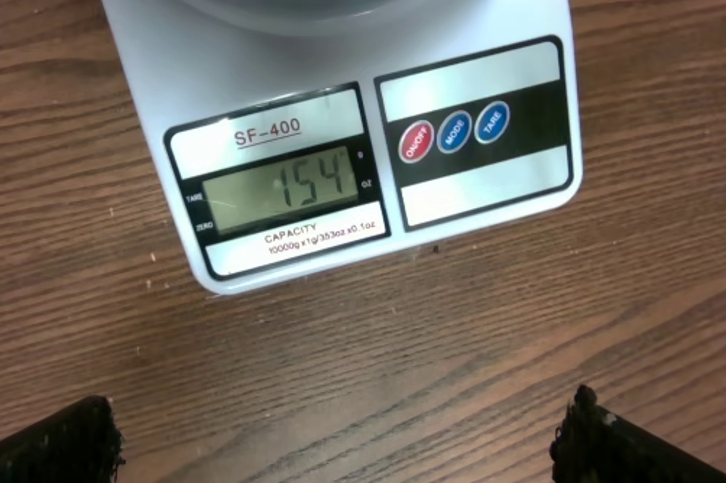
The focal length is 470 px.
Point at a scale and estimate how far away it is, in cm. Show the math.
Pixel: (360, 120)
Edges: (149, 146), (580, 146)
Span in pixels = 580 - 149 = 431 px
Actual span ~ 15.4 cm
Distance from the camera = focal length * actual span / span in pixels = 470 * 15.4 / 431 = 16.8 cm
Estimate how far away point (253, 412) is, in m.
0.197
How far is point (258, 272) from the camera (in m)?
0.173
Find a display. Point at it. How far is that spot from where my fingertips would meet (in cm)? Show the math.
Where the fingertips would meet: at (343, 425), depth ~ 9.5 cm
Display: at (279, 190), depth ~ 16.6 cm
Forward = object depth - fingertip depth = 16.6 - 9.5 = 7.1 cm
Right of the fingertips ~ -2.3 cm
Down from the fingertips ~ -5.8 cm
Straight-line distance = sqrt(forward**2 + right**2 + down**2) = sqrt(7.1**2 + (-2.3)**2 + (-5.8)**2) = 9.5 cm
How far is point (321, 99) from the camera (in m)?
0.159
